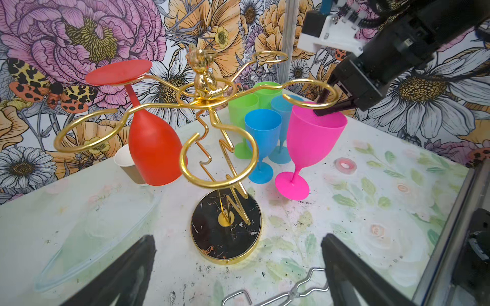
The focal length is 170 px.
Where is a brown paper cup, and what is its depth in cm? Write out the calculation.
Pixel: (123, 160)
Edge pixels: (119, 149), (135, 182)
Apparent size = √((135 − 119)² + (182 − 149)²) = 37 px
True size ≈ 9.1 cm
Depth = focal length × true size / apparent size = 170 × 9.1 / 37 = 41.8 cm
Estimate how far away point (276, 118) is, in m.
0.39
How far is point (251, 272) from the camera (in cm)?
31.8
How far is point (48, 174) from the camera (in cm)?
50.8
